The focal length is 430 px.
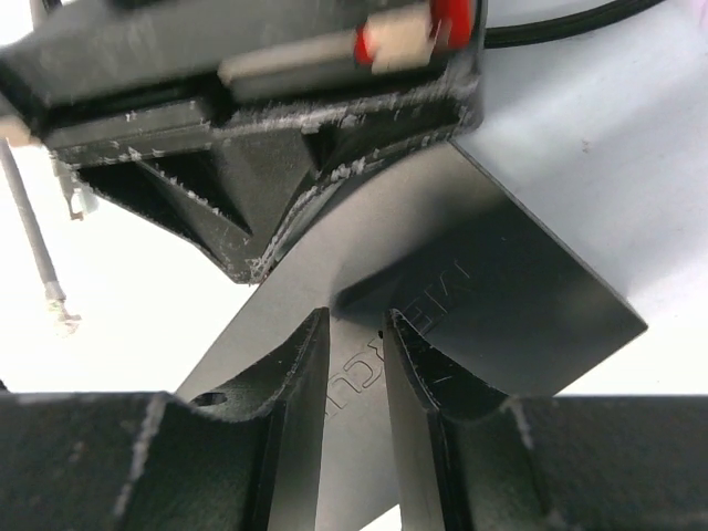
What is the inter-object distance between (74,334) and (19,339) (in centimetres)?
4.5

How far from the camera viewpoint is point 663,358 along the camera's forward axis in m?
0.153

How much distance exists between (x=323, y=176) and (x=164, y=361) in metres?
0.163

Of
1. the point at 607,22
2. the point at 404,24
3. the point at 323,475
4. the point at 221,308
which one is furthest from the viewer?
the point at 221,308

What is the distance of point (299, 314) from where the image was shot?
0.539ft

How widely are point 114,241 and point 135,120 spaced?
0.463ft

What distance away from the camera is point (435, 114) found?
0.084 metres

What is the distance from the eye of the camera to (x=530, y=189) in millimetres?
152

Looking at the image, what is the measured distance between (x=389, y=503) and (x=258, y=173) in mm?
143

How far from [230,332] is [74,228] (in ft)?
0.366

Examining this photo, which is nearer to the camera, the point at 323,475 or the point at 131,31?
the point at 131,31

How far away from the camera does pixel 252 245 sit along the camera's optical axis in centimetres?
14.4

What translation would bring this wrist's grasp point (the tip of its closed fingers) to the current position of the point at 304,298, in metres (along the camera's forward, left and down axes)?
(0.012, 0.019, -0.006)

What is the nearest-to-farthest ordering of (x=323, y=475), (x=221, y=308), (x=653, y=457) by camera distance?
(x=653, y=457) < (x=323, y=475) < (x=221, y=308)

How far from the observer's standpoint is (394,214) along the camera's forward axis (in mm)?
144

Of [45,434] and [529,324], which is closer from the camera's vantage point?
[45,434]

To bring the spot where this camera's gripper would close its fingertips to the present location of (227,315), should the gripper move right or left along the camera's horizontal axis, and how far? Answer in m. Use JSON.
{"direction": "left", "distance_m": 0.061}

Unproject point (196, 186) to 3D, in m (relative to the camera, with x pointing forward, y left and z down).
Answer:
(0.126, 0.048, -0.024)

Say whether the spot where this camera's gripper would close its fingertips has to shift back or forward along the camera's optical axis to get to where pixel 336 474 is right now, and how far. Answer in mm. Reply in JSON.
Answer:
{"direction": "forward", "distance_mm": 30}

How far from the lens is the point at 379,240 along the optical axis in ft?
0.484

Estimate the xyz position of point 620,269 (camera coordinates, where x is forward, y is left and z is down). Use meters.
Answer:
(0.150, -0.091, 0.000)

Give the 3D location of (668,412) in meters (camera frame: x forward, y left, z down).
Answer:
(0.032, -0.023, 0.011)

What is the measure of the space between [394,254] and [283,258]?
4.2 cm

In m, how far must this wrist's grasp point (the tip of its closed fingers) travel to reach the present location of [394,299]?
0.015

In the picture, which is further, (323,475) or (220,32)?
(323,475)

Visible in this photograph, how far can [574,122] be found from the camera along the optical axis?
0.142 m

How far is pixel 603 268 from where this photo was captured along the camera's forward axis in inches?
5.95
